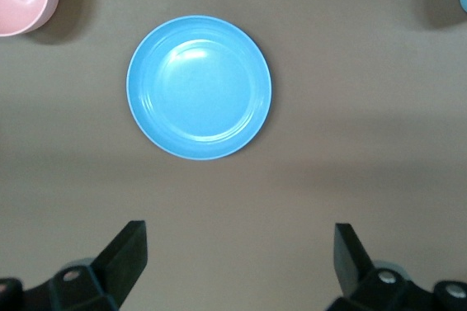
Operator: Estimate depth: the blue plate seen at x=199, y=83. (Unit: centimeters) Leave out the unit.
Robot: 45.6
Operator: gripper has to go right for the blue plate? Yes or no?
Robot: no
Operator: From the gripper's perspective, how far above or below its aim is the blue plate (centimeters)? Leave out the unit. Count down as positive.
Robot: -6.9
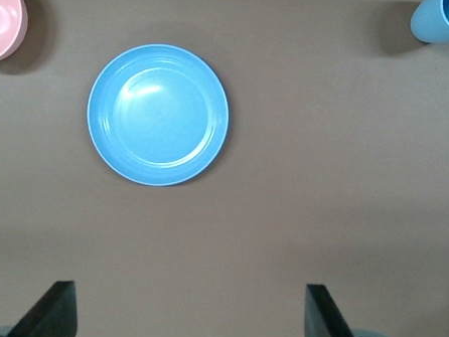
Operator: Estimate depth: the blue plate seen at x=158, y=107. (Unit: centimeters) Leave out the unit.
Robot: 56.5
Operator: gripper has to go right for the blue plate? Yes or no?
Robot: no
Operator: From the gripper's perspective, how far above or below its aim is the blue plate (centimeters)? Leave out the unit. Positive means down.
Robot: -7.7
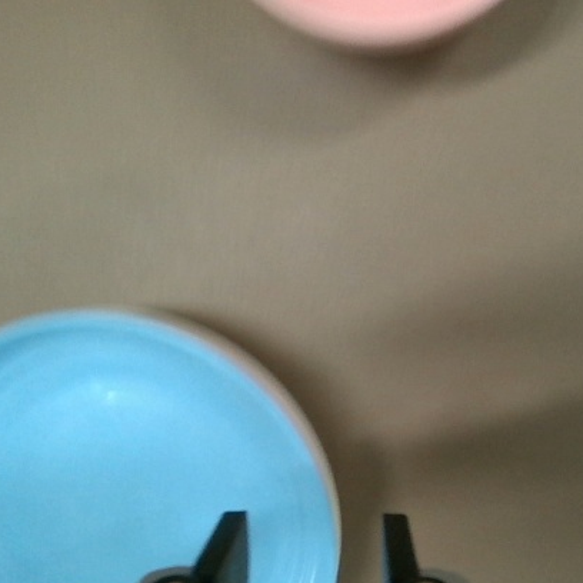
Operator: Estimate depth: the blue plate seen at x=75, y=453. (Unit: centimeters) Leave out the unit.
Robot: 25.8
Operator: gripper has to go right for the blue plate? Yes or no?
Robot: no
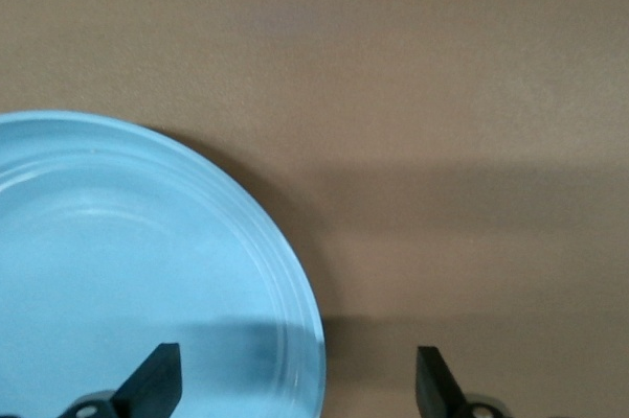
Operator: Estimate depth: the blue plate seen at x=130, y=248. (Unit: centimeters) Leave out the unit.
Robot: 17.2
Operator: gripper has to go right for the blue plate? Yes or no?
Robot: no
